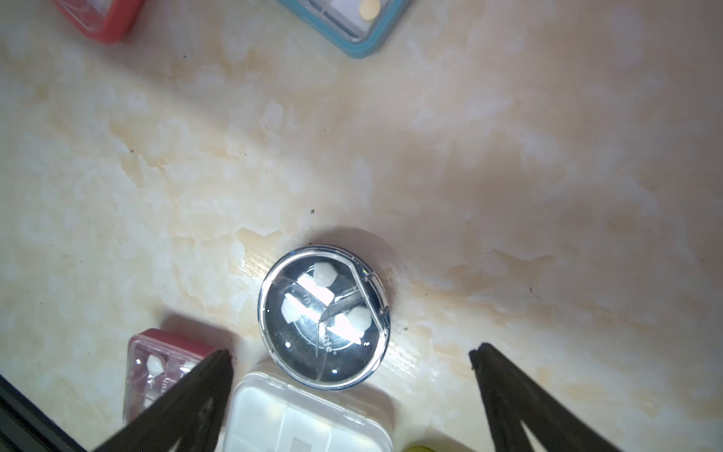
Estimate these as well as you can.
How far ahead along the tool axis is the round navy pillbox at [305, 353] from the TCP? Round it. Around 4 cm forward.
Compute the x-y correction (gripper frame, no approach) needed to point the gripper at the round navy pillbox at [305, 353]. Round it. Move 3 cm to the left and 4 cm down.
